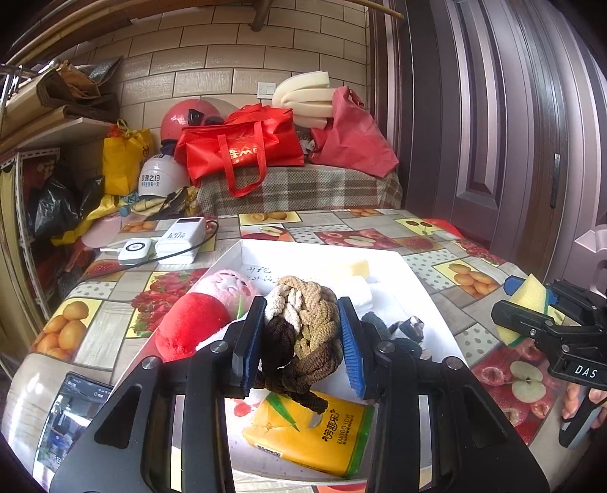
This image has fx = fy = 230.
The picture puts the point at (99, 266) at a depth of 307 mm.
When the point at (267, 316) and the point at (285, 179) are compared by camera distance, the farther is the point at (285, 179).
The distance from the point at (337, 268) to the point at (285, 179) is 520 mm.
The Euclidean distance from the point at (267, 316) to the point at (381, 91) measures 1120 mm.
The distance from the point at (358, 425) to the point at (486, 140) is 964 mm.
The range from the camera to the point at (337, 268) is 296 mm.
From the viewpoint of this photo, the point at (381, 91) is 845 mm away.
